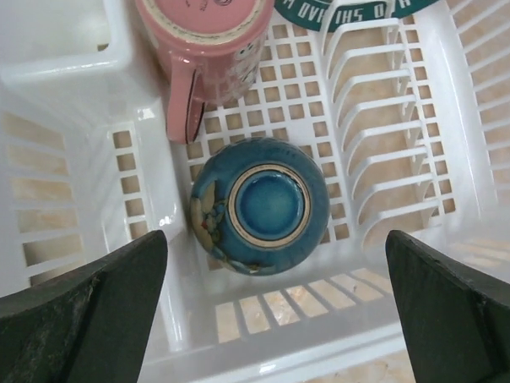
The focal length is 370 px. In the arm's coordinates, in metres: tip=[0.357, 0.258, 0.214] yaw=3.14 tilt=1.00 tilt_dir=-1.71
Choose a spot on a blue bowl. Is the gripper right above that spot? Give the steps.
Blue bowl: at (263, 205)
Spot straight below the gripper: (246, 234)
Gap right in the image ≈ 0.012 m
Gap up in the image ≈ 0.021 m
Image right, in the arm's axes = (cos(yaw), sin(yaw)) = (cos(3.14), sin(3.14)) = (-1.000, 0.002)
Image up, in the arm's axes = (-sin(yaw), cos(yaw)) = (-0.002, -1.000)
Move = gap right * image right + gap up * image up = 0.012 * (-1.000, 0.002) + 0.021 * (-0.002, -1.000) = (-0.012, -0.021) m
New position = tip + move = (0.357, 0.258) + (-0.012, -0.021) = (0.345, 0.237) m
Length of the move = sqrt((-0.012)^2 + (-0.021)^2) = 0.024 m
Lined up (within 0.02 m)? 0.024 >= 0.02, so no
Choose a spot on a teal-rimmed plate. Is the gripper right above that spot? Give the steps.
Teal-rimmed plate: at (367, 8)
Spot straight below the gripper: (246, 234)
Gap right in the image ≈ 0.112 m
Gap up in the image ≈ 0.208 m
Image right, in the arm's axes = (cos(yaw), sin(yaw)) = (cos(3.14), sin(3.14)) = (-1.000, 0.002)
Image up, in the arm's axes = (-sin(yaw), cos(yaw)) = (-0.002, -1.000)
Move = gap right * image right + gap up * image up = 0.112 * (-1.000, 0.002) + 0.208 * (-0.002, -1.000) = (-0.112, -0.208) m
New position = tip + move = (0.357, 0.258) + (-0.112, -0.208) = (0.245, 0.050) m
Length of the move = sqrt((-0.112)^2 + (-0.208)^2) = 0.236 m
Lined up (within 0.02 m)? 0.236 >= 0.02, so no
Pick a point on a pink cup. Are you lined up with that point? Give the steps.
Pink cup: at (203, 24)
Spot straight below the gripper: (246, 234)
Gap right in the image ≈ -0.034 m
Gap up in the image ≈ 0.127 m
Image right, in the arm's axes = (cos(yaw), sin(yaw)) = (cos(3.14), sin(3.14)) = (-1.000, 0.002)
Image up, in the arm's axes = (-sin(yaw), cos(yaw)) = (-0.002, -1.000)
Move = gap right * image right + gap up * image up = -0.034 * (-1.000, 0.002) + 0.127 * (-0.002, -1.000) = (0.034, -0.127) m
New position = tip + move = (0.357, 0.258) + (0.034, -0.127) = (0.391, 0.131) m
Length of the move = sqrt(0.034^2 + (-0.127)^2) = 0.131 m
Lined up (within 0.02 m)? 0.131 >= 0.02, so no
